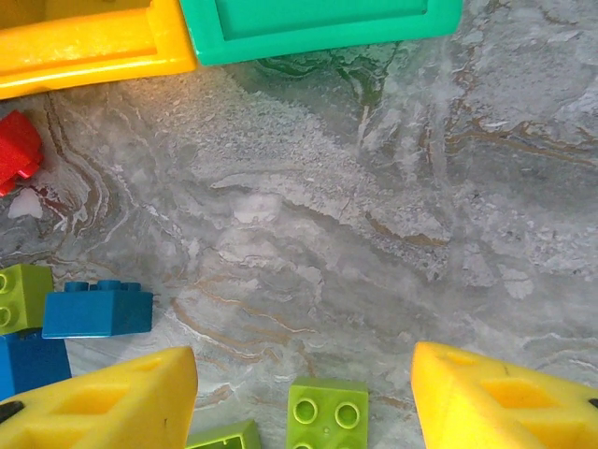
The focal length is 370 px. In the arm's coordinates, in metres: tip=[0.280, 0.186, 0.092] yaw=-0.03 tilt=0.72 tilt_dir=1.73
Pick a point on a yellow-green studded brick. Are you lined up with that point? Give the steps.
Yellow-green studded brick: at (327, 412)
Where the gripper would land if it went straight down: (331, 345)
Error right in the image: about -0.001 m
Error up in the image: about -0.024 m
Image right, in the arm's axes = (cos(yaw), sin(yaw)) = (cos(-0.03), sin(-0.03)) = (1.000, -0.030)
Image up, in the arm's axes = (-sin(yaw), cos(yaw)) = (0.030, 1.000)
Move = error right * image right + error up * image up = -0.001 * (1.000, -0.030) + (-0.024) * (0.030, 1.000) = (-0.002, -0.024) m
New position = tip + move = (0.280, 0.186) + (-0.002, -0.024) = (0.278, 0.162) m
Length of the move = sqrt((-0.002)^2 + (-0.024)^2) = 0.024 m
Lined up (within 0.02 m)? 0.024 >= 0.02, so no
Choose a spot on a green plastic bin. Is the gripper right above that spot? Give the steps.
Green plastic bin: at (318, 42)
Where the gripper would land if it went straight down: (331, 345)
Error right in the image: about 0.002 m
Error up in the image: about 0.134 m
Image right, in the arm's axes = (cos(yaw), sin(yaw)) = (cos(-0.03), sin(-0.03)) = (1.000, -0.030)
Image up, in the arm's axes = (-sin(yaw), cos(yaw)) = (0.030, 1.000)
Move = error right * image right + error up * image up = 0.002 * (1.000, -0.030) + 0.134 * (0.030, 1.000) = (0.006, 0.134) m
New position = tip + move = (0.280, 0.186) + (0.006, 0.134) = (0.286, 0.320) m
Length of the move = sqrt(0.006^2 + 0.134^2) = 0.134 m
Lined up (within 0.02 m)? 0.134 >= 0.02, so no
